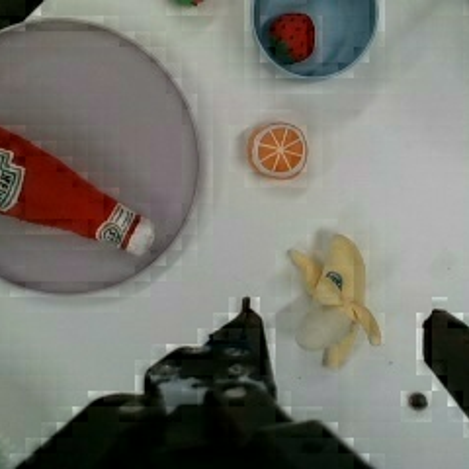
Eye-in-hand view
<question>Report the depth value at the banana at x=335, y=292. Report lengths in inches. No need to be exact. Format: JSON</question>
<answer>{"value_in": 21}</answer>
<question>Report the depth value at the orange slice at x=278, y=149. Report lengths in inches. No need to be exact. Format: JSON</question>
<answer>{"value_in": 22}</answer>
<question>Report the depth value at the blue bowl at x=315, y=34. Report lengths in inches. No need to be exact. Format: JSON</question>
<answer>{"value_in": 22}</answer>
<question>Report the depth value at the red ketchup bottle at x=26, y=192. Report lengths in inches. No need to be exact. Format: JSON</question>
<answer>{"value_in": 20}</answer>
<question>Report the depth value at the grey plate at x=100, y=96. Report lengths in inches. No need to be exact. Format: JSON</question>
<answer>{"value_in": 23}</answer>
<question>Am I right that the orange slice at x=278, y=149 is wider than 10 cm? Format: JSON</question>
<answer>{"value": false}</answer>
